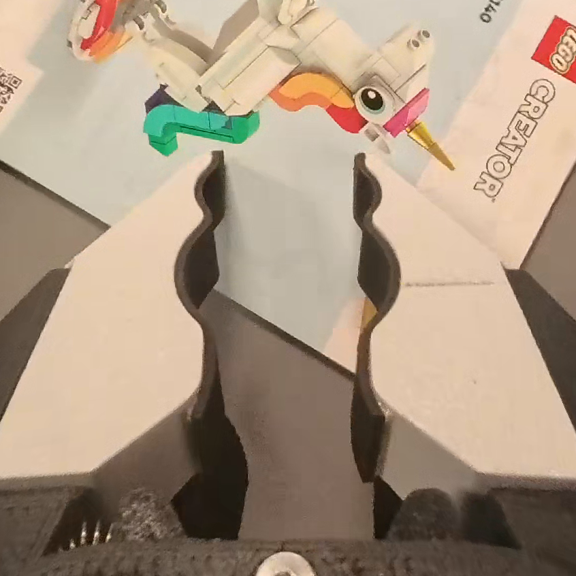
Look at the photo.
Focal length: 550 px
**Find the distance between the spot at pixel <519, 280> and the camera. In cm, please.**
9.2 cm

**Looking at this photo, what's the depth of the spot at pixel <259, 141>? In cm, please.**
15.3 cm

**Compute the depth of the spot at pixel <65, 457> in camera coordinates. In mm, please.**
69 mm

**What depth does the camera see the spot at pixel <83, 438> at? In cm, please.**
7.1 cm

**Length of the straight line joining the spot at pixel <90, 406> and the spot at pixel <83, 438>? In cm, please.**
0.5 cm

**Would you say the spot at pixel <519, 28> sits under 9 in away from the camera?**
yes

